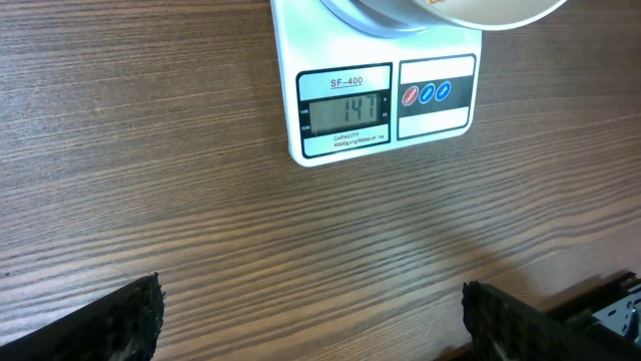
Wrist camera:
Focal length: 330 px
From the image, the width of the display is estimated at 2cm.
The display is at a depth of 21cm.
